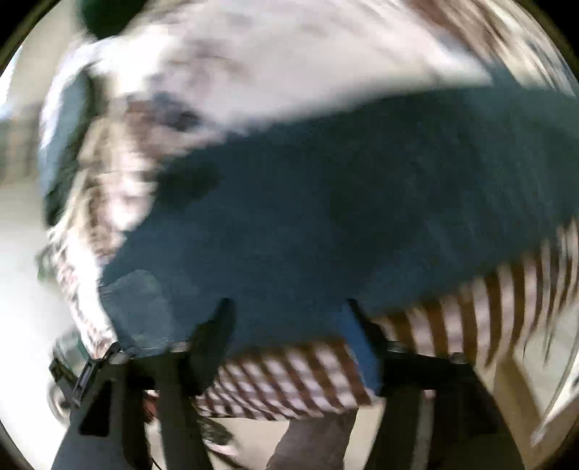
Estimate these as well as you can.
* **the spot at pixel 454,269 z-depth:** 14.8 cm
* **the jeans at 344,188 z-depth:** 16.9 cm
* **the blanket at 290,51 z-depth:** 15.3 cm
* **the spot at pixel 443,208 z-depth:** 14.3 cm
